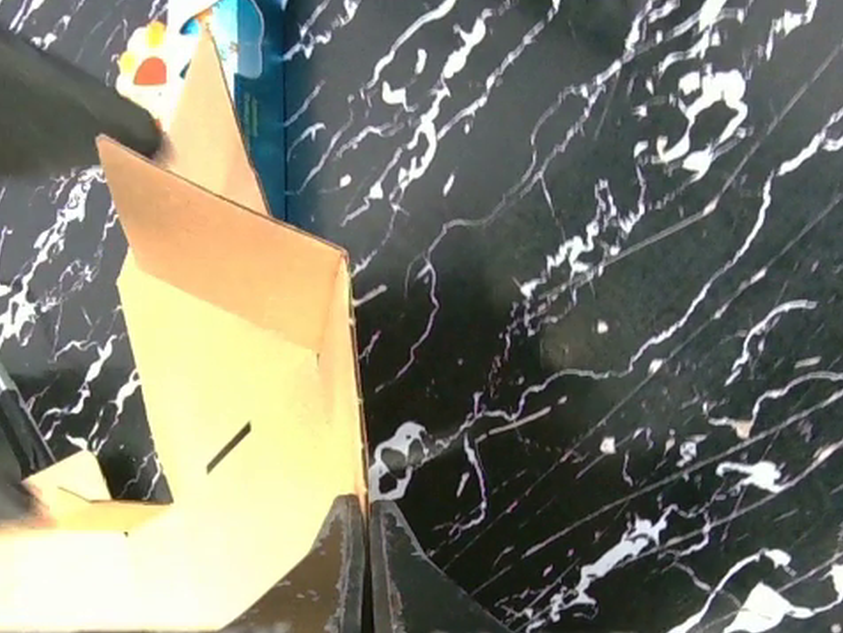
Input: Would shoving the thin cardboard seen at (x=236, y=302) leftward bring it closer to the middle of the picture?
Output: No
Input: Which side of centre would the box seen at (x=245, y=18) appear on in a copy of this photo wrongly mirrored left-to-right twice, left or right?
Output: Left
